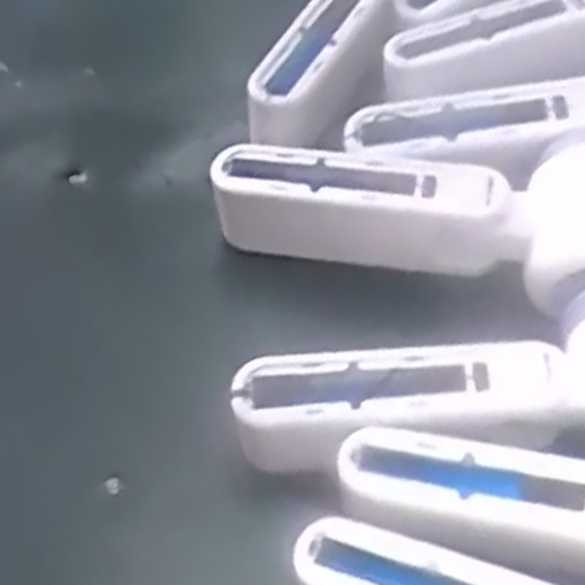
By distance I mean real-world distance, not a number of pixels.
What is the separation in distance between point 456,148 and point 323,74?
56mm

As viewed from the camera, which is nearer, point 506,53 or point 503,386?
point 503,386

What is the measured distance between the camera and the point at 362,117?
1.243ft

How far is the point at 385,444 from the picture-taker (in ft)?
1.052

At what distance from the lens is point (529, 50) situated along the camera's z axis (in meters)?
0.394

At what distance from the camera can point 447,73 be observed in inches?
15.31

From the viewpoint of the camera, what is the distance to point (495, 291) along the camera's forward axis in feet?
1.302

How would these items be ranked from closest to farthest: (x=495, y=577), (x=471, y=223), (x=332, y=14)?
(x=495, y=577), (x=471, y=223), (x=332, y=14)

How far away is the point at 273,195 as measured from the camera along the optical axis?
0.361 metres

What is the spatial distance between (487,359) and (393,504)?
0.053m

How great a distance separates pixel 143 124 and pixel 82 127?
0.027 metres

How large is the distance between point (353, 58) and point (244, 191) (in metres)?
0.071

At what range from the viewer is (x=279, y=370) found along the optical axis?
1.079 feet

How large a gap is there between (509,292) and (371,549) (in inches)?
5.13

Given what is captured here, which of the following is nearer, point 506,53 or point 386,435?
point 386,435

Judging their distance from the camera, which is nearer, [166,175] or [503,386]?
[503,386]

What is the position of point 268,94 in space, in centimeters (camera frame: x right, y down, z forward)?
(-0.9, -7.0, 37.6)

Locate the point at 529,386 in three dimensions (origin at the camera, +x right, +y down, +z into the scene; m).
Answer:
(0.072, 0.029, 0.329)

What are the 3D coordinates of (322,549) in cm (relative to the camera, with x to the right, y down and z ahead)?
(0.8, 7.3, 30.5)

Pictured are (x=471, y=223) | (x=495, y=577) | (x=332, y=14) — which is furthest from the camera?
(x=332, y=14)

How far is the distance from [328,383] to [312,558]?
0.057 m

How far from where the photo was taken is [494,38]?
1.282ft

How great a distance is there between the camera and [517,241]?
36.1 cm
